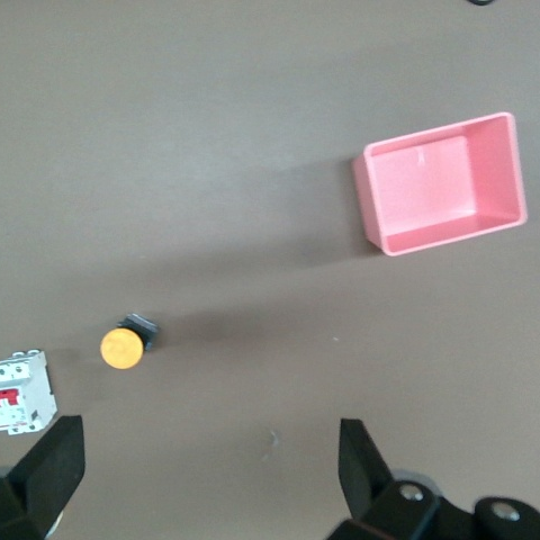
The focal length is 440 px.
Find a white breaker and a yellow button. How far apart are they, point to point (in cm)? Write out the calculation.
White breaker: at (20, 402), depth: about 42.7 cm
Yellow button: at (120, 348), depth: about 41.1 cm
Gap in the image plane: about 11.9 cm
Depth gap = 42.7 - 41.1 = 1.6 cm
Straight-line distance = sqrt(gap in the image plane^2 + depth gap^2) = sqrt(11.9^2 + 1.6^2) = 12.0 cm
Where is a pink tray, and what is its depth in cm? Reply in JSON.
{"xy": [438, 186], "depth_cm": 48.4}
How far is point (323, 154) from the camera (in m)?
0.474
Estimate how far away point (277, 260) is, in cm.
48.8
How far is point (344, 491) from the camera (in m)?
0.138
